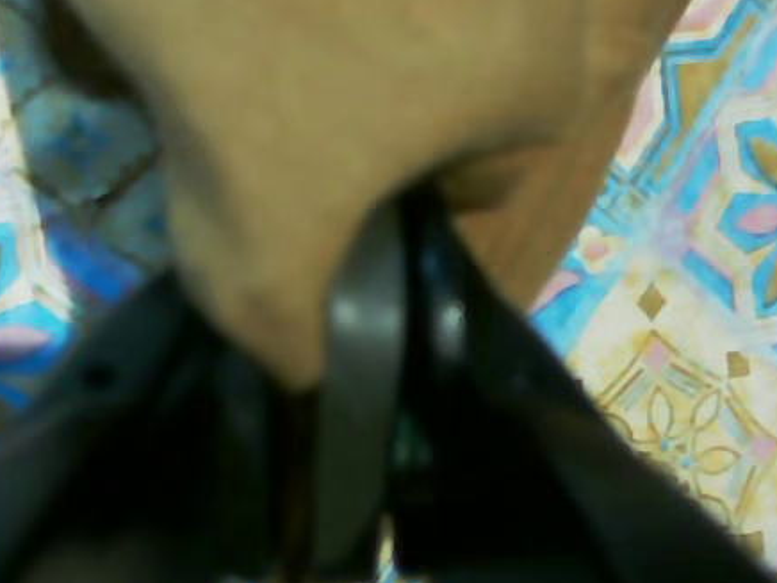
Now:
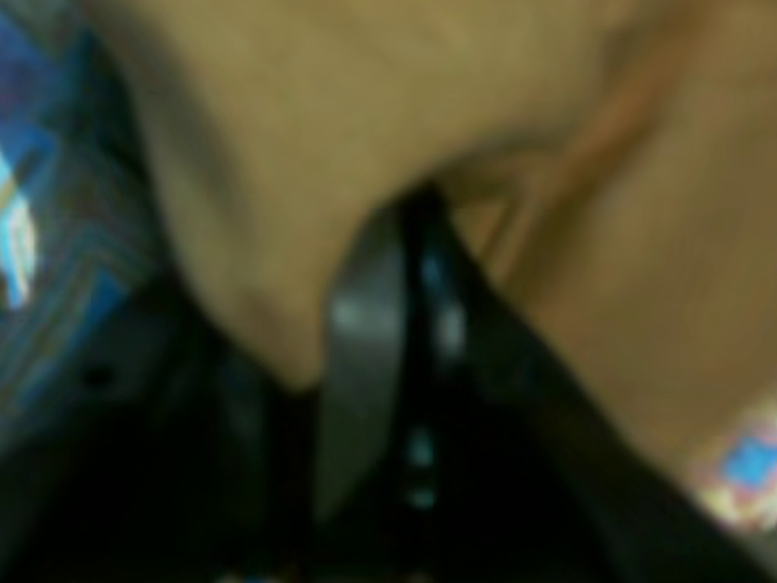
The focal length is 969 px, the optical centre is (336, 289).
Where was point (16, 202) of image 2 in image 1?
hidden
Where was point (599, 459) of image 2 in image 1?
on the gripper
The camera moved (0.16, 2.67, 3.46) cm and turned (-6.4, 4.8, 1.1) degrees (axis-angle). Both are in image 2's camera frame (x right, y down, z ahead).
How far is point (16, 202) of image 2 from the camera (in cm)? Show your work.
Match in image 1: hidden, so can't triangulate
Depth by eye ≈ 19.5 cm
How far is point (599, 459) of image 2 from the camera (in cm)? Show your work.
Match in image 1: it moves with the camera, so can't triangulate
Depth by eye ≈ 7.7 cm
